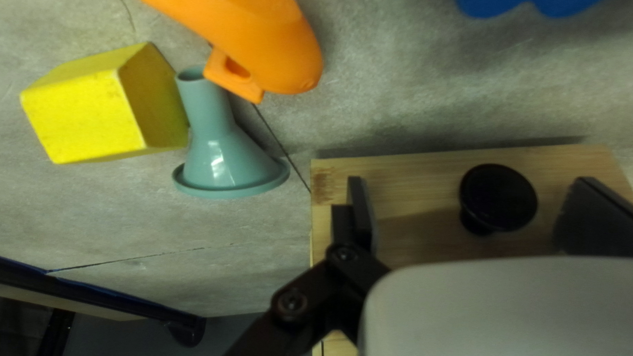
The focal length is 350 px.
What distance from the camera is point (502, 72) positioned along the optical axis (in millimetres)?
152

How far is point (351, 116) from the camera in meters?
0.173

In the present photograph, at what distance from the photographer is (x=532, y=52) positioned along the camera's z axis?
14.3 cm

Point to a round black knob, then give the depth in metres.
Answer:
(497, 196), 0.153 metres

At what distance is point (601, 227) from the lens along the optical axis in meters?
0.127

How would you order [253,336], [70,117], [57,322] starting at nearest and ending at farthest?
[253,336] → [70,117] → [57,322]

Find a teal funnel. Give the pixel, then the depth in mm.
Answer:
(218, 148), 144 mm

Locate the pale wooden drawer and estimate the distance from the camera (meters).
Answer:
[409, 172], 0.177 meters

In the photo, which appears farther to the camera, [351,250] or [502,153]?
[502,153]

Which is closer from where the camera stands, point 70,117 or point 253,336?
point 253,336

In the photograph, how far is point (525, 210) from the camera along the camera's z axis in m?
0.150

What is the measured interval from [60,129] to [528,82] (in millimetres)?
189

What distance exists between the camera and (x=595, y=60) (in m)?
0.148

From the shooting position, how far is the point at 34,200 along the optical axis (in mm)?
235

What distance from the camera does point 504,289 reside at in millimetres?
74

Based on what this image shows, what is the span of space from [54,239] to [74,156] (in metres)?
0.216

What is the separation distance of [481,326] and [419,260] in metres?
0.089

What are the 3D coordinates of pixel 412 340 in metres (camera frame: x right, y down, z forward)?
(0.018, 0.030, 0.066)

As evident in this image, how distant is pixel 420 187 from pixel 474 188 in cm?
2.5

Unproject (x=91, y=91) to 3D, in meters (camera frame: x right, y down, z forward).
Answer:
(-0.073, -0.028, 0.114)
